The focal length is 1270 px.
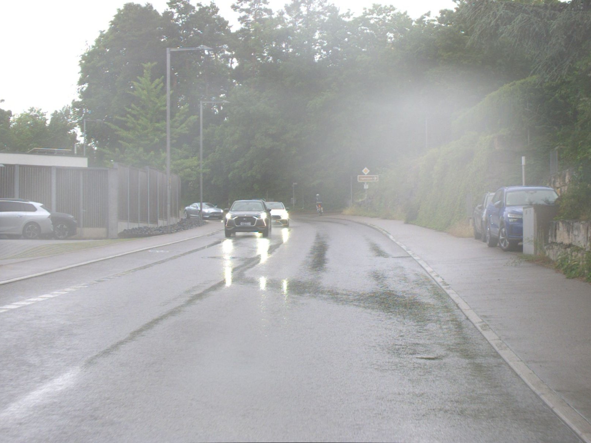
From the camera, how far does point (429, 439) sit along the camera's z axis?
828 cm

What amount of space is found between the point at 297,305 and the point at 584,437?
34.4 ft

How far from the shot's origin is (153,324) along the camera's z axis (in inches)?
598

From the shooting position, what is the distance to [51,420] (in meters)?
8.72

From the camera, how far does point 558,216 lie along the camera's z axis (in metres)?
28.3

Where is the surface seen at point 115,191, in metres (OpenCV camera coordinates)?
(-7.65, -1.27, 53.65)

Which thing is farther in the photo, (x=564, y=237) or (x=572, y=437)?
(x=564, y=237)

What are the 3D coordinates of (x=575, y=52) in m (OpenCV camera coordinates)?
(6.40, -3.84, 28.97)

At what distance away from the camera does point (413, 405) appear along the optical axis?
31.3 ft

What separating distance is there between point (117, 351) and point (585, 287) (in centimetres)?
1023

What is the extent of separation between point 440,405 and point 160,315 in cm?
735

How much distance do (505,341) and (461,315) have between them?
137 inches

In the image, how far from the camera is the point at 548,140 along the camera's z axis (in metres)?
45.3

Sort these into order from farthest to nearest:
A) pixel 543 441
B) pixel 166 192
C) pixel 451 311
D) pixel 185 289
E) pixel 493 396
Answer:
pixel 166 192, pixel 185 289, pixel 451 311, pixel 493 396, pixel 543 441

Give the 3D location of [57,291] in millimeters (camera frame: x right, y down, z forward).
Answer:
(-3846, 1118, 20394)

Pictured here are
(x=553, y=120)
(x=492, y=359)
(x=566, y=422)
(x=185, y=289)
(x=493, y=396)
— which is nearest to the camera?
(x=566, y=422)

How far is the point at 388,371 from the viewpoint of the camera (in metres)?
11.3

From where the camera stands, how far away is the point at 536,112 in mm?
45509

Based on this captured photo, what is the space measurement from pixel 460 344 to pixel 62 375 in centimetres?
473

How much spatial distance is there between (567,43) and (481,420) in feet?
67.3

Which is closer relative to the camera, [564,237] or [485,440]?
[485,440]

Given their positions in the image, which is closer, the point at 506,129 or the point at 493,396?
the point at 493,396

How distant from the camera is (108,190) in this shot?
53.4 metres
